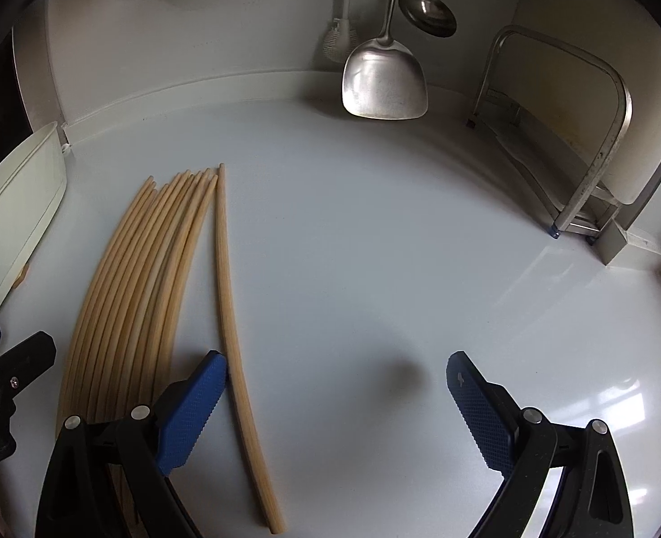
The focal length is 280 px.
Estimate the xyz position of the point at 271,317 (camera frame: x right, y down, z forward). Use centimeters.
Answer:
(-2.9, 2.3, 13.3)

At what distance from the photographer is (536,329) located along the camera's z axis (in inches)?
5.31

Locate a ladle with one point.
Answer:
(426, 11)

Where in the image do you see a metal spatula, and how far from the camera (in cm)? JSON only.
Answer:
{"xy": [384, 83], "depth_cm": 23.8}

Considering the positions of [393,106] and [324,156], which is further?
[393,106]

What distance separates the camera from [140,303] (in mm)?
126

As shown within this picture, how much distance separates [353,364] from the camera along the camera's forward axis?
12.1cm

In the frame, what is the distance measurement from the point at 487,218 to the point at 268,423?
0.676 ft

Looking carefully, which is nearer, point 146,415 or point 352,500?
point 146,415

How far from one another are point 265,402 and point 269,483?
3.7 cm

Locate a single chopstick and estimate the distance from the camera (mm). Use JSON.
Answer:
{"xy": [233, 337], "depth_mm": 123}

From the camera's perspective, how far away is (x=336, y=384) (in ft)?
0.376

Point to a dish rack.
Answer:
(573, 126)

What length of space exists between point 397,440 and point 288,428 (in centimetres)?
4.7

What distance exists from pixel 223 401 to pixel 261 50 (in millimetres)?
382

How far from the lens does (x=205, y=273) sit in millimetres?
146

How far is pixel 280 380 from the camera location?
0.374 feet

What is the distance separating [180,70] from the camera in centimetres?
27.0

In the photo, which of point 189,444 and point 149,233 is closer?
point 189,444

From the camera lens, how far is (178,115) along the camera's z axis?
29.5 centimetres

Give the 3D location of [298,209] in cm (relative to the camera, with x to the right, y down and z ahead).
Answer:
(-2.1, -4.0, 18.1)
